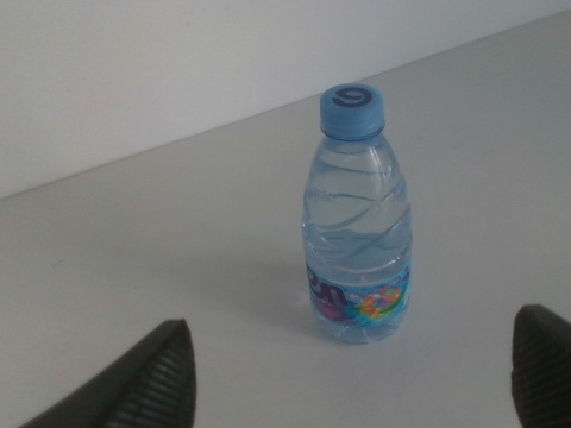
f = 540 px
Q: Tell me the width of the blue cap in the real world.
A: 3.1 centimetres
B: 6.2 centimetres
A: A: 3.1 centimetres
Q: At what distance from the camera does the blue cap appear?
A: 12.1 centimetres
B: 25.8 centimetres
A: B: 25.8 centimetres
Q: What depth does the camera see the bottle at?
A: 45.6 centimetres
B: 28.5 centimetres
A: B: 28.5 centimetres
